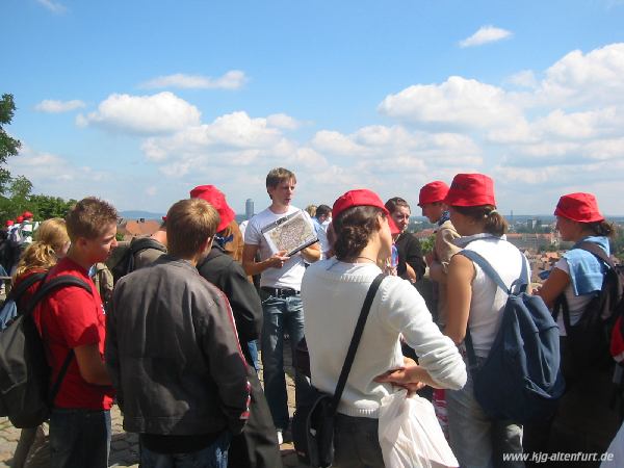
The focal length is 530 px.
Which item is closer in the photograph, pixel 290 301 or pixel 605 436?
pixel 605 436

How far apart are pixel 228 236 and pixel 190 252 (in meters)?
1.95

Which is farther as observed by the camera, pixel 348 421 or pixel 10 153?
pixel 10 153

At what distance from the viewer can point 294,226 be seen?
14.9 ft

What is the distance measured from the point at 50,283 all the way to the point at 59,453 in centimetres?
83

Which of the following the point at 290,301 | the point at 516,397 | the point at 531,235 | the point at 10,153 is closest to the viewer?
the point at 516,397

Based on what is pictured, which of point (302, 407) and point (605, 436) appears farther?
point (605, 436)

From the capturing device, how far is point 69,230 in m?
2.62

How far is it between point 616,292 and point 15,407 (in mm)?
3339

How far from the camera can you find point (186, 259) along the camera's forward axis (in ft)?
7.68

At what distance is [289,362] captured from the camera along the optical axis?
7012 millimetres

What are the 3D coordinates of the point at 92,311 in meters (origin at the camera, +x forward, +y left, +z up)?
(2.47, 1.03, -0.36)

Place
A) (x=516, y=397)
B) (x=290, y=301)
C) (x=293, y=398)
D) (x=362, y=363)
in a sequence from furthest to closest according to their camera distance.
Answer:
1. (x=293, y=398)
2. (x=290, y=301)
3. (x=516, y=397)
4. (x=362, y=363)

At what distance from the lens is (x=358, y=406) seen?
2182 millimetres

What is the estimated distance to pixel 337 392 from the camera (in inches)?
86.3

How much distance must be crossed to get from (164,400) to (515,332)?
66.0 inches

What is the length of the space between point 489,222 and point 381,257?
871mm

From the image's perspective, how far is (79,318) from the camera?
2.42 m

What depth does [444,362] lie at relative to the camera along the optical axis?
204 centimetres

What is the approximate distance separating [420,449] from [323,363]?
0.51 metres

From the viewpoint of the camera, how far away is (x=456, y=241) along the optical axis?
2.94 m

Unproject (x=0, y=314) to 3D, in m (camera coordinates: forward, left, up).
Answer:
(3.43, 2.02, -0.52)

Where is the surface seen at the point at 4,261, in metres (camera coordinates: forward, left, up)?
(10.23, 5.95, -0.53)
